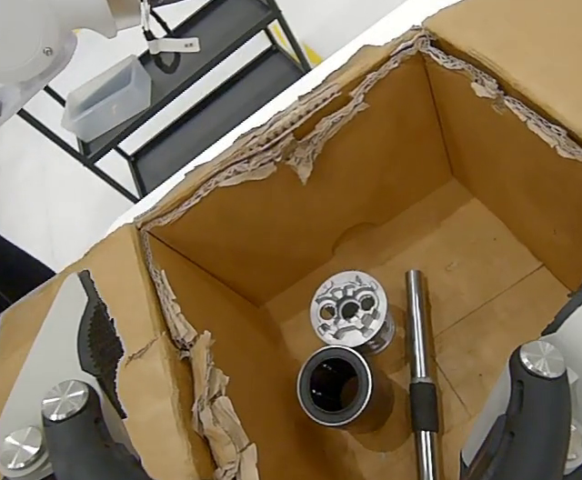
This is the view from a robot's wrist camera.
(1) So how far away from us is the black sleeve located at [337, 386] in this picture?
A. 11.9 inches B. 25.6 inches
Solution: A
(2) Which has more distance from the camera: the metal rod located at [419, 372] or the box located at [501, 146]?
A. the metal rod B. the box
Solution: A
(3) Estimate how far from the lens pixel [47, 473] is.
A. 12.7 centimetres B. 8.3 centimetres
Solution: B
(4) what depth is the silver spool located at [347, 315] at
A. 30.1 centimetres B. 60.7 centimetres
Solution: A
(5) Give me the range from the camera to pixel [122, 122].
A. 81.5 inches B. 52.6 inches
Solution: B
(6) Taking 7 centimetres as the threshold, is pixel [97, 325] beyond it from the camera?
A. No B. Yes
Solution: B
